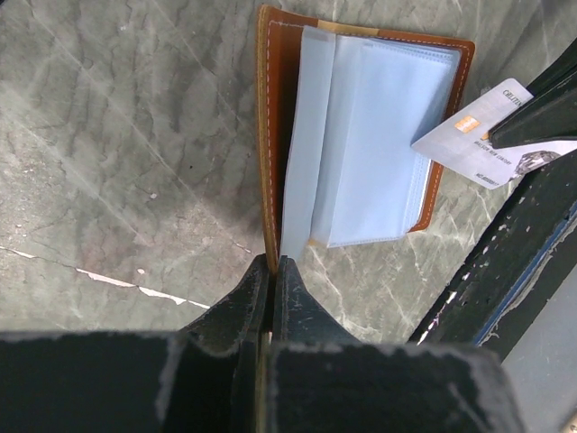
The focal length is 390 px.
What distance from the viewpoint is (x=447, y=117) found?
204mm

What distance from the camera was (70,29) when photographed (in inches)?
5.17

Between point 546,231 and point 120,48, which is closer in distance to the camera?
point 120,48

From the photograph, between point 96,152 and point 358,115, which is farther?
point 358,115

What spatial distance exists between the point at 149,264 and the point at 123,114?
0.220 ft

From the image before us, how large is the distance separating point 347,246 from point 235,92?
106 mm

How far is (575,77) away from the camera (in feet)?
0.512

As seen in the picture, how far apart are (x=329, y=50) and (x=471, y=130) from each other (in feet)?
0.274

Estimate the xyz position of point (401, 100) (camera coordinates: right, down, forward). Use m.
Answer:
(0.053, -0.054, 0.182)

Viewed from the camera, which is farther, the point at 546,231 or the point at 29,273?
the point at 546,231

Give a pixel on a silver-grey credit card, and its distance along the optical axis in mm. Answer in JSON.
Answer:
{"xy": [459, 145], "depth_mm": 197}

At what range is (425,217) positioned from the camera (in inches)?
9.10

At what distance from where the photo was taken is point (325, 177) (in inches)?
7.07

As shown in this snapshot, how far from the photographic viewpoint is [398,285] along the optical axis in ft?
0.824

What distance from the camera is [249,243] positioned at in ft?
0.633

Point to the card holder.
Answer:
(268,117)

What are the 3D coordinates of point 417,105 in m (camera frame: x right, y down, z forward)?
(0.063, -0.054, 0.188)

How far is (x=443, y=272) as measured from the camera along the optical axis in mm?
264
